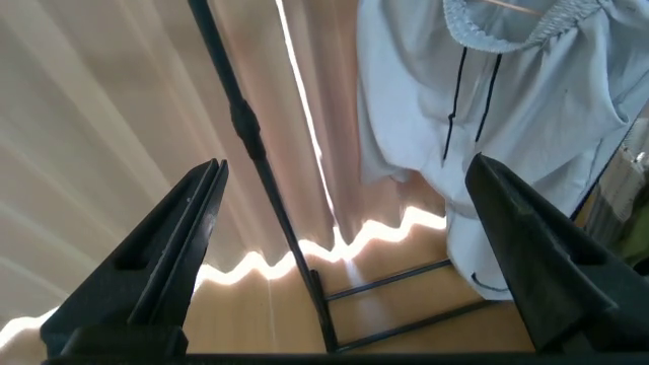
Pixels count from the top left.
Query: i need the depth for point [98, 240]
Use inches.
Result: 34.8
Query: What's the as-the-crow-flies distance from point [296, 90] to point [98, 240] (inches)?
Result: 27.2
Query: Range to point [424, 240] (inches)?
Result: 45.0
Query: Please determine whether point [611, 199] is closer to the camera than point [296, 90].
Result: no
